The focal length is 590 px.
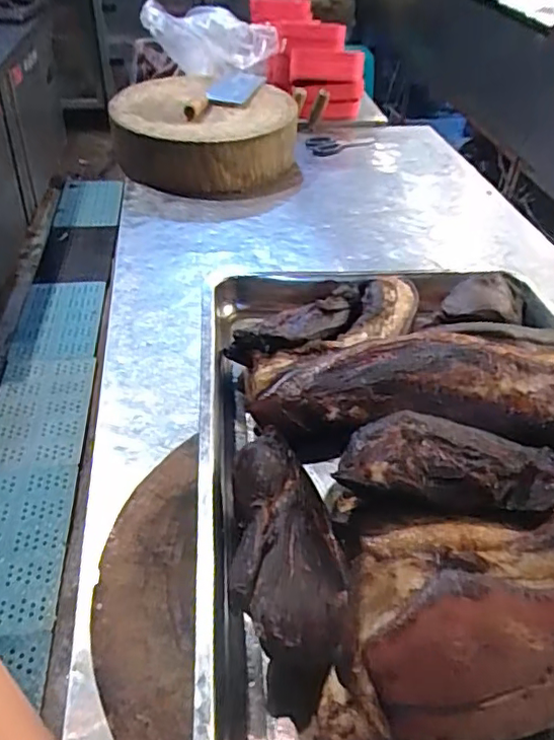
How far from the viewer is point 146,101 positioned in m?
1.160

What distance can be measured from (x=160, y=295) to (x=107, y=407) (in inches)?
10.18

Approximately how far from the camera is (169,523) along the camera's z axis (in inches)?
18.69

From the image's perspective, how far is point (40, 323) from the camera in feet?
7.137

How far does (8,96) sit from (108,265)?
68.9 cm

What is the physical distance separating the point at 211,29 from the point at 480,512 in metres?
1.284

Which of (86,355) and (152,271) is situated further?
(86,355)

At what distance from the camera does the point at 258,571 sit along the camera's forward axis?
0.353m

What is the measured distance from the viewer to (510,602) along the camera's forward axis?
29.3cm

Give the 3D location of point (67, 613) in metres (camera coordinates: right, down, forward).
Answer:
(-0.499, 0.580, 1.377)

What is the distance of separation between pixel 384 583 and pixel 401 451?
0.108 meters

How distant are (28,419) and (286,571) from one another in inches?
62.11

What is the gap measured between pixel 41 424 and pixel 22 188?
3.062ft

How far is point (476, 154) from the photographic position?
2498mm

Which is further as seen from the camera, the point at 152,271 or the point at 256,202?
the point at 256,202

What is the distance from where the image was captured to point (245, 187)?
1226 millimetres

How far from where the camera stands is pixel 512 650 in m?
0.284

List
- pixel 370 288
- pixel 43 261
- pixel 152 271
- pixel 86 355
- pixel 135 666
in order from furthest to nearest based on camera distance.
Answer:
pixel 43 261
pixel 86 355
pixel 152 271
pixel 370 288
pixel 135 666

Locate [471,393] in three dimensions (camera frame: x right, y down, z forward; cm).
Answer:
(15.0, 1.9, 45.4)

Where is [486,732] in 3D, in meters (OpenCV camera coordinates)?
(0.103, 0.178, 0.285)

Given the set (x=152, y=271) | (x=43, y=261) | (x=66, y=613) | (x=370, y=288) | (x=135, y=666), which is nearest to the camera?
(x=135, y=666)

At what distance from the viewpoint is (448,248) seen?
3.676 feet

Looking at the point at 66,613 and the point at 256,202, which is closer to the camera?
the point at 256,202
